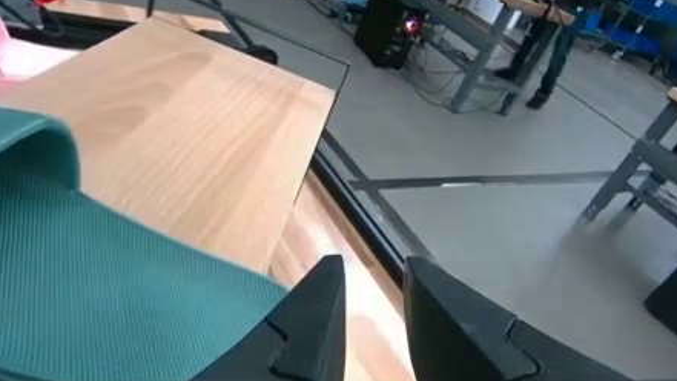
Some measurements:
[request] Find the distance between the spot at x=413, y=34 and the camera.
[a] 7.05 m
[b] 3.56 m
[c] 13.95 m
[reply] [b]
[request] Say which is nearer to the lens: the spot at x=152, y=112 or the spot at x=180, y=298.
[a] the spot at x=180, y=298
[b] the spot at x=152, y=112
[reply] [a]
[request] How far are the spot at x=413, y=34 and the spot at x=180, y=298 from each other?
[a] 3.59 m
[b] 6.30 m
[reply] [a]
[request] From where this photo was taken, how far away is the spot at x=292, y=16?
[a] 0.43 m
[b] 3.92 m
[c] 1.88 m
[d] 0.90 m
[reply] [b]
